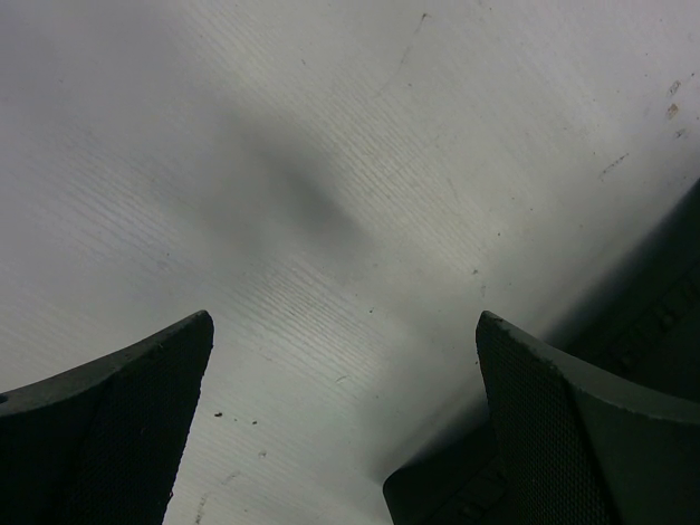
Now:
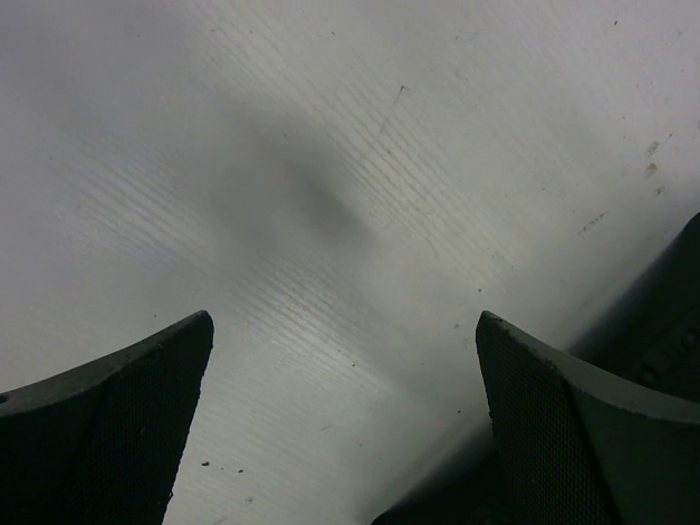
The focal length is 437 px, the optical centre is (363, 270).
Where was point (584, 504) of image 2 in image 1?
on the gripper
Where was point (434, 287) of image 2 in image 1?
[454, 229]
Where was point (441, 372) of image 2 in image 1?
[459, 320]
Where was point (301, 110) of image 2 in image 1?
[322, 35]
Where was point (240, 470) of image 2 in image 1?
[254, 422]
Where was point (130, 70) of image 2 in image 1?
out of view
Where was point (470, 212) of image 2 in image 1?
[491, 150]
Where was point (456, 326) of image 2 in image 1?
[474, 271]
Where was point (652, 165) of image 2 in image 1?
[673, 106]
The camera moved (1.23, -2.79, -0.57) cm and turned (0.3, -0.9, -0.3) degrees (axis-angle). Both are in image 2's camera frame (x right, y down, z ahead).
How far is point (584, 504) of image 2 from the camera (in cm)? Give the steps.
Match in image 1: it moves with the camera, so can't triangulate
Estimated depth ≈ 7.3 cm
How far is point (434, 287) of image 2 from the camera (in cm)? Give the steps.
Match in image 1: (454, 229)
Lens distortion: small
With the camera's turn undone = (454, 229) rotated by (-0.3, 0.9, 0.3) degrees = (461, 232)
Parallax in y = 232 - 287 = -55 px
Pixels from centre = 232 - 270 = -38 px
Depth = (focal length * move down - pixels from centre * move ahead) / parallax = (437 * (-2.79) - (-38) * (-0.57)) / (-55) = (-1219.23 - 21.66) / (-55) = -1240.89 / (-55) = 22.6 cm
